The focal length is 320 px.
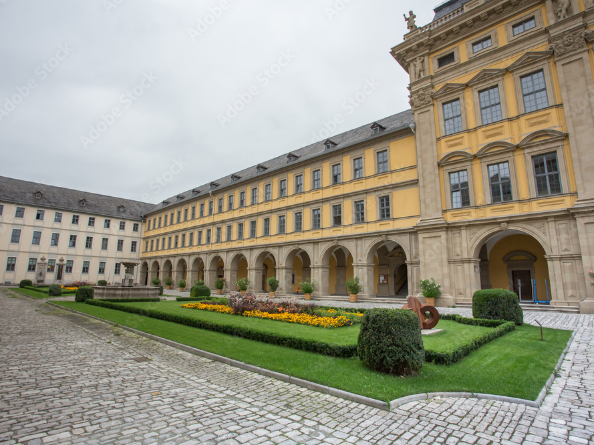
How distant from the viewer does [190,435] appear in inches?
152

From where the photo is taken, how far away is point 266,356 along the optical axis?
23.8 ft

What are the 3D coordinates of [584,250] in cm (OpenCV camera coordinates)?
(1327, 130, 1498)

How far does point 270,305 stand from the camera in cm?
1502

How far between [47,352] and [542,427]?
9.92m

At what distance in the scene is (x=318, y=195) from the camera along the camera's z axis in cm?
2772

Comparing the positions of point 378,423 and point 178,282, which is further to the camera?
point 178,282

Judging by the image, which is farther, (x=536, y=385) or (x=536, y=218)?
(x=536, y=218)

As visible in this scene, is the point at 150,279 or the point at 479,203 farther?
the point at 150,279

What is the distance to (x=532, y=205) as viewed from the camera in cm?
1678

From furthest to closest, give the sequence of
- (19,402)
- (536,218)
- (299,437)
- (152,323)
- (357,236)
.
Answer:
(357,236) → (536,218) → (152,323) → (19,402) → (299,437)

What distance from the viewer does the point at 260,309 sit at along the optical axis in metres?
14.7

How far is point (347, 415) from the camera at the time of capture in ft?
14.8

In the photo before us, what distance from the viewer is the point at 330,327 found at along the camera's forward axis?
10.7m

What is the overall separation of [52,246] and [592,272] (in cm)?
5740

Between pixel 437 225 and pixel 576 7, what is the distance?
12733 millimetres

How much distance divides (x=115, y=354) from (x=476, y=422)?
7.75 meters

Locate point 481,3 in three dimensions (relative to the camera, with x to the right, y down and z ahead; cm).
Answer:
(1098, -1305, 1926)

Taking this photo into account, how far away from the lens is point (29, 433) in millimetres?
3790

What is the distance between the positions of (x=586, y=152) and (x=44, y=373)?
71.0 feet

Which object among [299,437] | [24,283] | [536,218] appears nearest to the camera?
[299,437]

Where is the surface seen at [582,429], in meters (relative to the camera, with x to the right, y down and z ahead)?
(3.60, 2.62, 4.08)

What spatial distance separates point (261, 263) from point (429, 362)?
26586 millimetres
